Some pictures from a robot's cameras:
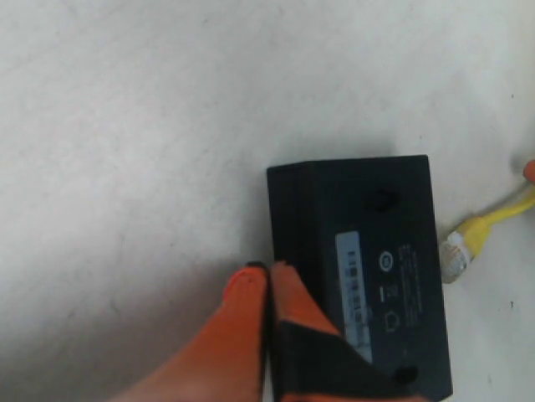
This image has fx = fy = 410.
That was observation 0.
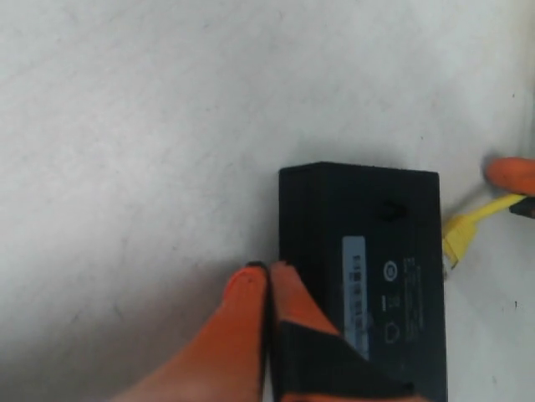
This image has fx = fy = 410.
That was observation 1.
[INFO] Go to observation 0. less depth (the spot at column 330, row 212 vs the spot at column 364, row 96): The spot at column 330, row 212.
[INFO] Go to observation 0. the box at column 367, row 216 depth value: 12 cm.
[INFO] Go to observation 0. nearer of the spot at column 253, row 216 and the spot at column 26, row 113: The spot at column 26, row 113.
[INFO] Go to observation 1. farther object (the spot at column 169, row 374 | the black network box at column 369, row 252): The black network box at column 369, row 252.
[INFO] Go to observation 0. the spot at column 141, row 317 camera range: 11 cm.
